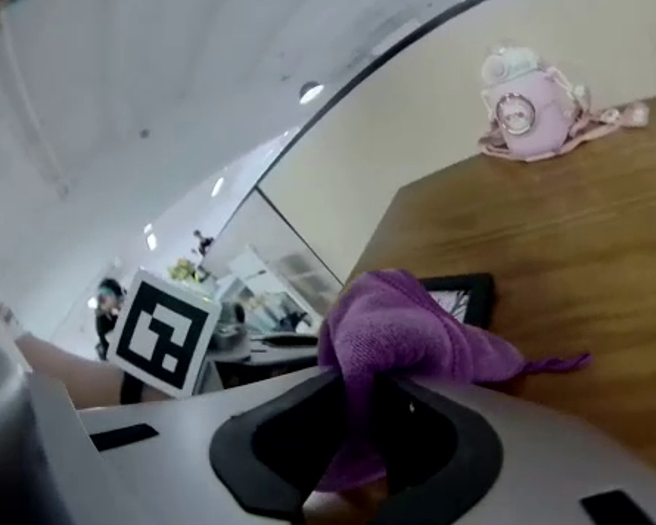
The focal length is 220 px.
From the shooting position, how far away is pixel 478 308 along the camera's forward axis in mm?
146

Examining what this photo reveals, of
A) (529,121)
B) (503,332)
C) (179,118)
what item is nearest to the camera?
(503,332)

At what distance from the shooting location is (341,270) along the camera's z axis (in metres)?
0.929

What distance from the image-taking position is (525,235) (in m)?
0.164

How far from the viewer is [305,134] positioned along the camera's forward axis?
54.9 cm

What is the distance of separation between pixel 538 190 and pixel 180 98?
4652mm

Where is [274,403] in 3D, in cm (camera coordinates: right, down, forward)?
(-2.0, 4.9, 7.1)

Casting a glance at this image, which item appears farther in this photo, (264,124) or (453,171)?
(264,124)

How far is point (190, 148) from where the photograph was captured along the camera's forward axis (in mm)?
3441

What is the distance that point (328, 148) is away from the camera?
54.4 cm

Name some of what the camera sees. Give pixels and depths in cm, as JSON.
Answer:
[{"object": "cloth", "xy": [395, 323], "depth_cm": 9.4}]

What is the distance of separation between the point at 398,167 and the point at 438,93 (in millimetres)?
188

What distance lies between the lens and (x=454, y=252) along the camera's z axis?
22.5 centimetres

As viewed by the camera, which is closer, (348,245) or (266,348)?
(266,348)

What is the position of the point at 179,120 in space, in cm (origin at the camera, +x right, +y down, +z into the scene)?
(-259.0, -233.0, 307.4)

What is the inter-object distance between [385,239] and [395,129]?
0.852 feet

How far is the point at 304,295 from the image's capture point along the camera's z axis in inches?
52.88

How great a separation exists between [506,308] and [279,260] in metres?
1.101
